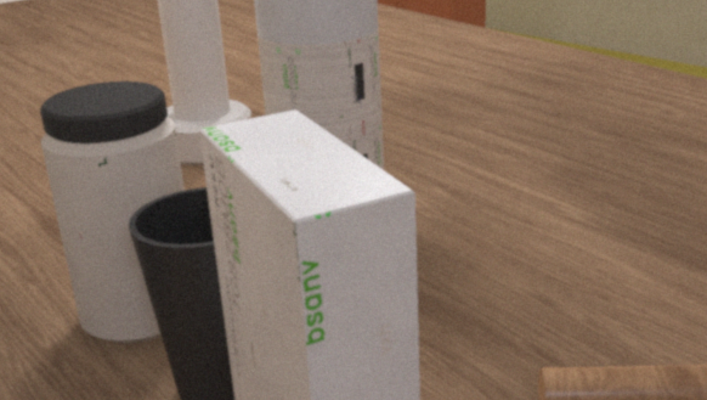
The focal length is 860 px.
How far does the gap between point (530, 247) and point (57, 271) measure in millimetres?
319

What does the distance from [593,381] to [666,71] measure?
62.2 cm

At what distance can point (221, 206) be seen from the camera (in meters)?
0.317

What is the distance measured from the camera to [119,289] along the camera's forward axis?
483mm

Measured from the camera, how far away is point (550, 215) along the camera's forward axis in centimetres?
62.6

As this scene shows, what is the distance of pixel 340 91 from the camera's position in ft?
1.726

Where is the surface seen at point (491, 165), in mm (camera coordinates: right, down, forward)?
(115, -28, 717)

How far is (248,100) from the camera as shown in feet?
2.989

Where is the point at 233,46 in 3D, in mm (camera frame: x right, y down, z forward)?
(-154, -197, 1119)

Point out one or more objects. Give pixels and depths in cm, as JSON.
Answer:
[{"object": "box", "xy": [316, 306], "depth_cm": 25.9}, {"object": "jar", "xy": [99, 193], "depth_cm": 45.9}]

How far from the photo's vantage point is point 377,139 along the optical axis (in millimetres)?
559

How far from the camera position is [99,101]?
0.468 m

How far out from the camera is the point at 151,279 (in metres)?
0.409

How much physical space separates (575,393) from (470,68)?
2.048ft
